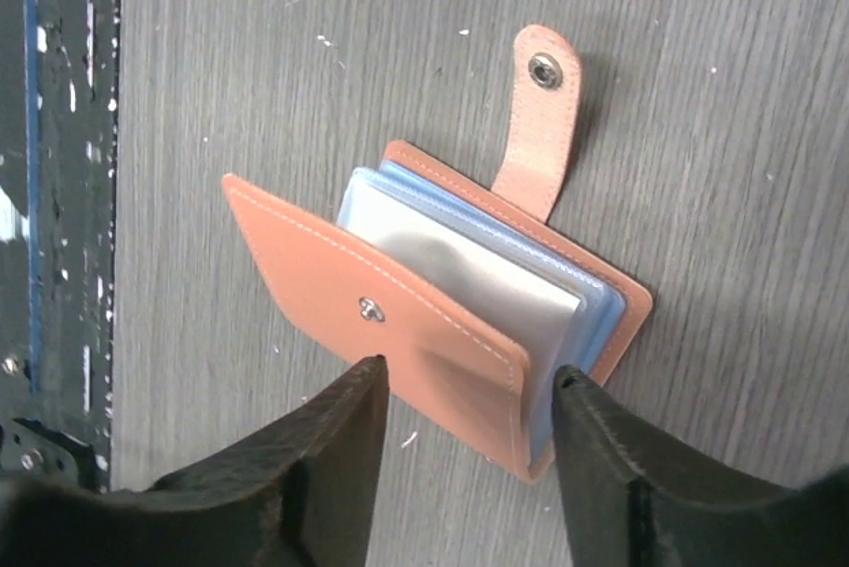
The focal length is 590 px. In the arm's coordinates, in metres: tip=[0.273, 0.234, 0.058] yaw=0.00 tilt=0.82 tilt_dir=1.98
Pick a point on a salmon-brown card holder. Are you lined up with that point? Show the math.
Salmon-brown card holder: pixel (351, 297)
Spot straight below the gripper: (466, 376)
Gap right in the image: about -0.033 m
Gap up in the image: about 0.019 m
Image right, in the arm's axes = (cos(yaw), sin(yaw)) = (cos(0.00), sin(0.00)) = (1.000, 0.000)
Image up, in the arm's axes = (-sin(yaw), cos(yaw)) = (0.000, 1.000)
Move = gap right * image right + gap up * image up = -0.033 * (1.000, 0.000) + 0.019 * (0.000, 1.000) = (-0.033, 0.019) m
Goal = tip + move = (0.273, 0.234) + (-0.033, 0.019) = (0.240, 0.253) m
Distance to move = sqrt((-0.033)^2 + 0.019^2) = 0.038 m
Lined up (within 0.02 m)? 0.038 >= 0.02, so no
